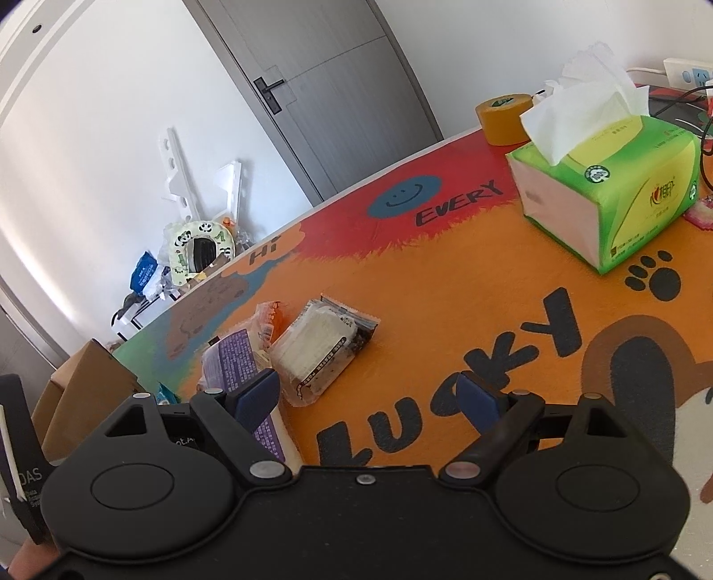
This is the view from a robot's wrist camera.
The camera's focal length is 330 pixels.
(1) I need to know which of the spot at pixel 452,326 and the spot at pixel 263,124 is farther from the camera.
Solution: the spot at pixel 263,124
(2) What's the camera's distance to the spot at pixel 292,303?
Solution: 0.32m
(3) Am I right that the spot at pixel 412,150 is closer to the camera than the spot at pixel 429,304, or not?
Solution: no
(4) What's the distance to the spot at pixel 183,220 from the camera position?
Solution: 1.62m
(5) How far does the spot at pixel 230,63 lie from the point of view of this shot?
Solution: 1.34m
